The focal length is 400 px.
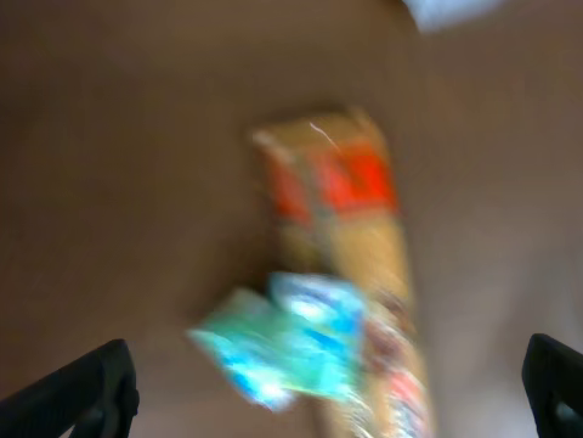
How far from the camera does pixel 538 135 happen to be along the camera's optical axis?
33.4 cm

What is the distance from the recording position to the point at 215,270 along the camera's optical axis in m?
0.327

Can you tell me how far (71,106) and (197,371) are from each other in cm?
23.6

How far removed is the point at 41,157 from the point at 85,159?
0.110 feet

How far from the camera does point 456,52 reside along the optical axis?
338 millimetres

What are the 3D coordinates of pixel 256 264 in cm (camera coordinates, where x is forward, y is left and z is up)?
(32.7, 2.7, -3.7)

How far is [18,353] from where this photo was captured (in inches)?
12.73

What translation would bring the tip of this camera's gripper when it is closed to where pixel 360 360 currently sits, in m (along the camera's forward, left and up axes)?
(0.186, -0.041, -0.068)

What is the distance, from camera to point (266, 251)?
0.328 meters

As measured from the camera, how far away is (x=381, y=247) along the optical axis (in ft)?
0.966

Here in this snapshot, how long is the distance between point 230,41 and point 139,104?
0.299ft

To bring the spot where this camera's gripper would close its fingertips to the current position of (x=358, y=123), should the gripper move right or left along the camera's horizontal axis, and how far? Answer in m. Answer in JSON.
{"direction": "right", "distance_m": 0.045}

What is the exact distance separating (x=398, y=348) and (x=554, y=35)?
1.038ft

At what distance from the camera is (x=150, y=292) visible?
32.6 centimetres

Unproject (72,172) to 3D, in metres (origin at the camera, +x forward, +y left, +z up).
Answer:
(0.332, 0.174, 0.037)

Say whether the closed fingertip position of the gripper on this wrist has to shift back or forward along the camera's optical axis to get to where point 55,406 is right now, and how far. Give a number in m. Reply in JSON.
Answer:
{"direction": "back", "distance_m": 0.021}

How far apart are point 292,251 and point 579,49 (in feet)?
1.065

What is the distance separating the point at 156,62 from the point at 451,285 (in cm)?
31.0

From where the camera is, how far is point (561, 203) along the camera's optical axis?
33.0 cm

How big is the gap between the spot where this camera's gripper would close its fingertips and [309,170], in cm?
21.5

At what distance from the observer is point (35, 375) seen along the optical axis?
0.322 m

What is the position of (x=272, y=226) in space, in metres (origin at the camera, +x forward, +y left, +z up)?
(0.329, 0.015, -0.007)
